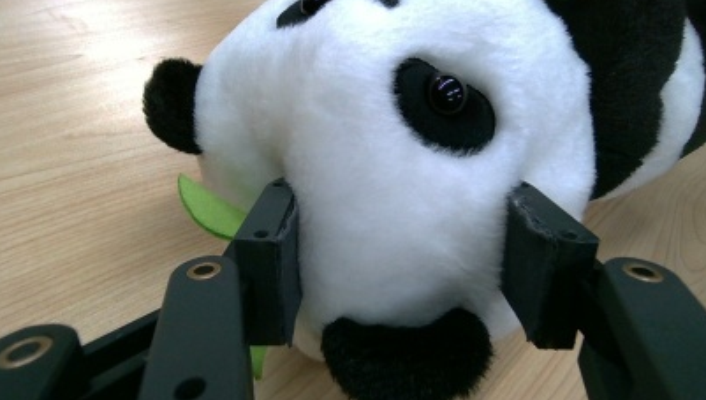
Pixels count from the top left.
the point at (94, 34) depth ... 8 in
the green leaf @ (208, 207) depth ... 5 in
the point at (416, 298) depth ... 3 in
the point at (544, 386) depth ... 6 in
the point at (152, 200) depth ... 6 in
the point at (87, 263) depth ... 5 in
